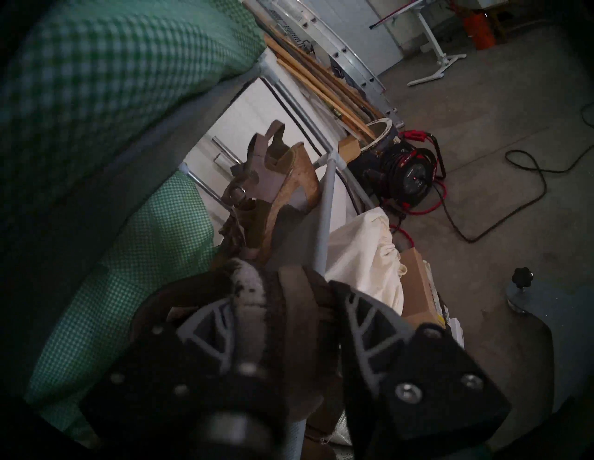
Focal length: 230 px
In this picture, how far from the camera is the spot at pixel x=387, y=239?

About 0.34 meters.

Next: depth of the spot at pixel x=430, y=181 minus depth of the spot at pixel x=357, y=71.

Around -0.47 meters, I think.

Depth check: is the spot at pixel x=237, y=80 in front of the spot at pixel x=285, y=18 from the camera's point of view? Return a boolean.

True

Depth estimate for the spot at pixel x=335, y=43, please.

It's 1.46 meters away.

